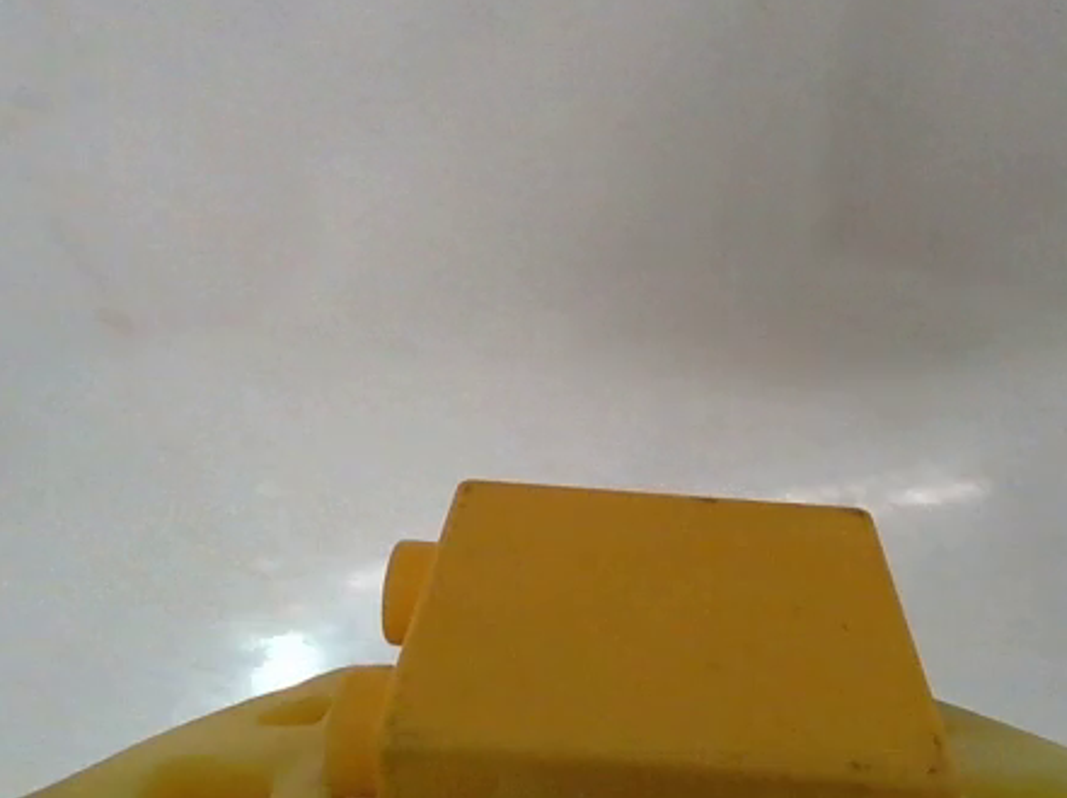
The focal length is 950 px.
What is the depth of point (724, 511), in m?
0.083
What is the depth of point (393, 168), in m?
0.137
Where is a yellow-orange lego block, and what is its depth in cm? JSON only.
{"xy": [664, 738], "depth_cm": 6.2}
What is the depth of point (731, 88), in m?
0.125
